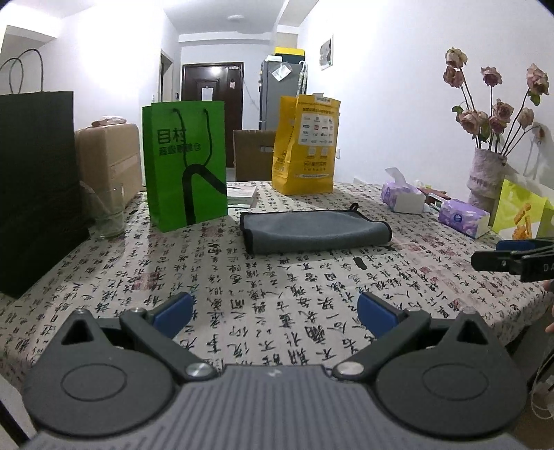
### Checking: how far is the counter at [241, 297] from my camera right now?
Around 34 centimeters.

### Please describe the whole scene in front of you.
You can see a table covered in a speckled black-and-white cloth, with a dark folded cloth near the middle and upright bags behind it. Tissue-like boxes and a vase of dusty pink flowers stand on the right. Behind the table are white walls and a dark door, and black gripper parts reach in along the bottom.

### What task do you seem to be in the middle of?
It looks like I'm about to handle or fold the dark cloth lying on the table, though nothing is being gripped yet.

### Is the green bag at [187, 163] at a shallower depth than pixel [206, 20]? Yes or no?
Yes.

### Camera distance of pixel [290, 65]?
Around 282 centimeters.

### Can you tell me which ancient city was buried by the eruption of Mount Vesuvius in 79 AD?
Pompeii

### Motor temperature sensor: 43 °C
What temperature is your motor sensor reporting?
43 °C

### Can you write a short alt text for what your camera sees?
A table with a black-and-white patterned cover holds bags, boxes and a folded dark cloth, with gripper fingers in the foreground.

